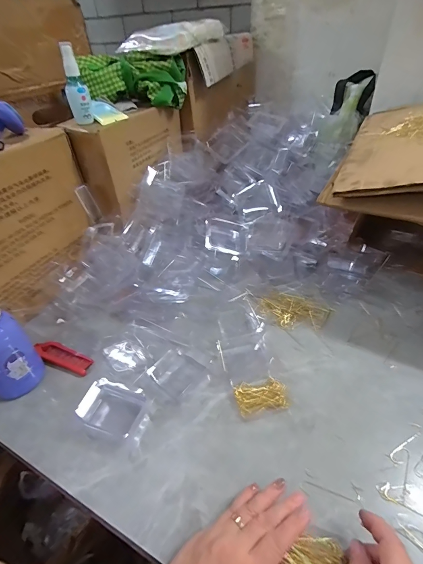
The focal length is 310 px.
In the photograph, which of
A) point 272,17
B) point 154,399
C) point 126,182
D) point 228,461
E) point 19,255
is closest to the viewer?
point 228,461

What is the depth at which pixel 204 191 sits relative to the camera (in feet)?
2.302

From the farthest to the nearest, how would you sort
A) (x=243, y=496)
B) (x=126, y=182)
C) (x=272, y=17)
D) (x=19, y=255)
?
(x=272, y=17) → (x=126, y=182) → (x=19, y=255) → (x=243, y=496)

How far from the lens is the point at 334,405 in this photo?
424mm

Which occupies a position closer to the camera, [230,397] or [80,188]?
[230,397]

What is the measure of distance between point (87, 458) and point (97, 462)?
0.050ft

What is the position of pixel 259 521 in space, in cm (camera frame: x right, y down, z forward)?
(4.6, 23.1, 30.1)

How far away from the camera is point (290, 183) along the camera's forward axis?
29.05 inches

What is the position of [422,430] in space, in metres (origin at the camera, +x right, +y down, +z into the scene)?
(0.267, 0.188, 0.395)

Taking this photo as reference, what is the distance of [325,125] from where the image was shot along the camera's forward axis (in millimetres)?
797

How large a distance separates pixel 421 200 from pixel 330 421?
340 millimetres

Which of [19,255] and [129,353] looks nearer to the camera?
[129,353]

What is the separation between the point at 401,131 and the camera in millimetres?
550

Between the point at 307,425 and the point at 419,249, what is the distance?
44.8 centimetres

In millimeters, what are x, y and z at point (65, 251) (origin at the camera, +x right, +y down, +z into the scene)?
(-293, -62, 629)

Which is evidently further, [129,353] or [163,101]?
[163,101]

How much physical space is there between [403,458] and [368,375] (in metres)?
0.115

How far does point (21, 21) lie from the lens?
25.41 inches

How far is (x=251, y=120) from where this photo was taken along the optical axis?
737 millimetres

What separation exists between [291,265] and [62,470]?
1.637ft

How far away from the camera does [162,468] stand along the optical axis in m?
0.377

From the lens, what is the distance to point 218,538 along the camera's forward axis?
0.966ft

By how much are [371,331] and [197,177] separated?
474 millimetres
